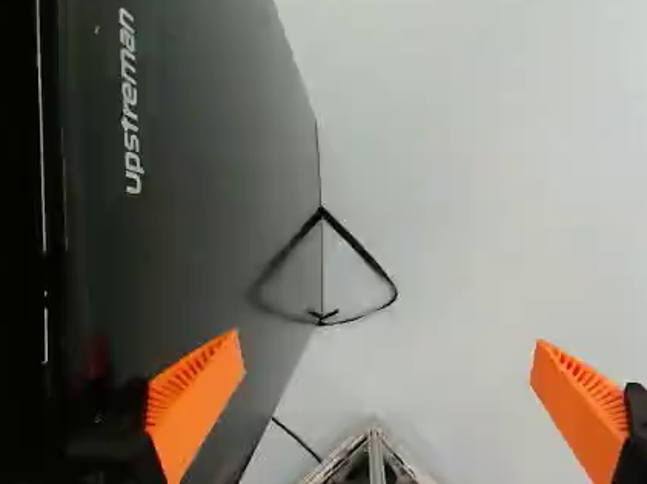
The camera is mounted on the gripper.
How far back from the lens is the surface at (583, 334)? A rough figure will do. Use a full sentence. Seen from the camera, the surface at (583, 334) lies at a depth of 85 cm.
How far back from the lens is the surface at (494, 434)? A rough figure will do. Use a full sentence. Seen from the camera, the surface at (494, 434) lies at a depth of 86 cm.
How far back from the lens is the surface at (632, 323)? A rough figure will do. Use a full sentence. Seen from the camera, the surface at (632, 323) lies at a depth of 83 cm.
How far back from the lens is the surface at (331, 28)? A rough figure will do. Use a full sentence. Seen from the camera, the surface at (331, 28) lies at a depth of 92 cm.
